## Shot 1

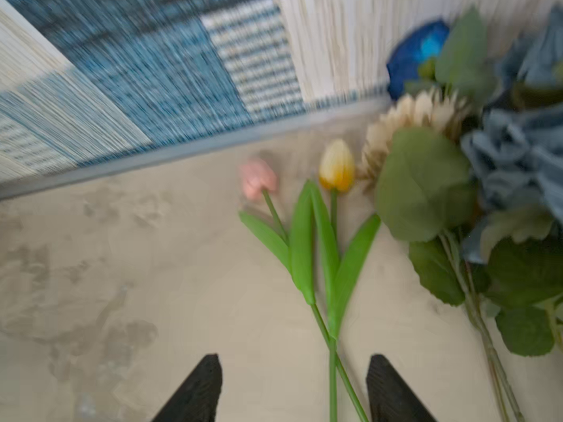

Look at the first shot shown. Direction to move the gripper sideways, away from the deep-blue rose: left.
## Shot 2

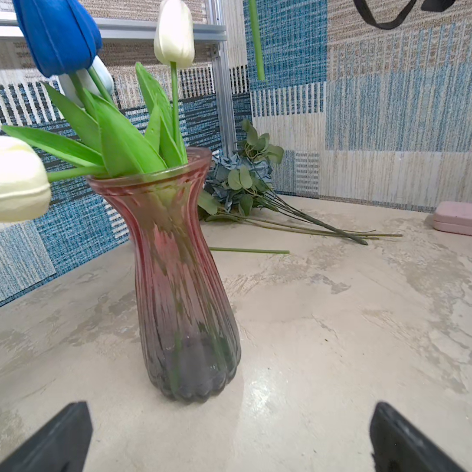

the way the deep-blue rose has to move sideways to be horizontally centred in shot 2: right.
